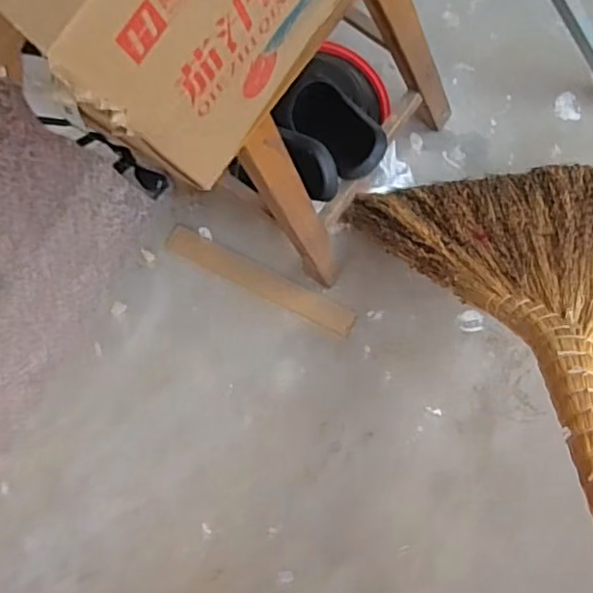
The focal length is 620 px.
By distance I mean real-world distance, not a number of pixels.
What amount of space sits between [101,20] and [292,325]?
25.59 inches

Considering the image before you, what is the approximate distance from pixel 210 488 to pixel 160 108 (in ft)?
2.17

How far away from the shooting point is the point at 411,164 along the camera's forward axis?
0.94 meters

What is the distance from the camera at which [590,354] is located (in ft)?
1.84

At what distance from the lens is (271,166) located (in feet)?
2.07

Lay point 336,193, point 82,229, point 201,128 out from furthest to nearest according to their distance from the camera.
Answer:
point 82,229, point 336,193, point 201,128

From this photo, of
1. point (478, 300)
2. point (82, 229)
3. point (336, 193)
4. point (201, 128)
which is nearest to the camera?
point (201, 128)

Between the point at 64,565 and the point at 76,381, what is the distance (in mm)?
250

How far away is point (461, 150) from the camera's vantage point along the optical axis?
0.92 metres

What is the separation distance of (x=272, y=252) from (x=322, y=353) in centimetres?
16.8

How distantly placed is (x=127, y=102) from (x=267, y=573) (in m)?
0.73

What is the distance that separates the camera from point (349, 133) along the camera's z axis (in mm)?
831

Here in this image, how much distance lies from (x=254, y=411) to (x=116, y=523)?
23.6cm

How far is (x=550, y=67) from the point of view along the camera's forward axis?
0.91 meters

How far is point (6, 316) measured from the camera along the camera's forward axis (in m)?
0.84

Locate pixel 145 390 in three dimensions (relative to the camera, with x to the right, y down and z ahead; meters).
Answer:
(-0.195, 0.132, 0.975)

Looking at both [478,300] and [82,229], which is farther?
[82,229]

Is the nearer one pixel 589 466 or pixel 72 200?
pixel 589 466

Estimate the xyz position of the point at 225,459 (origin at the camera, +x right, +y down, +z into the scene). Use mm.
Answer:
(-86, 231, 947)

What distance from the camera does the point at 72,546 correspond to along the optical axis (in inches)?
38.35

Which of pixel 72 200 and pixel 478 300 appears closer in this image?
pixel 478 300

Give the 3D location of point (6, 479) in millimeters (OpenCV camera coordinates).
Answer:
(-371, 249, 993)

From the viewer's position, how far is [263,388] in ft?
3.11
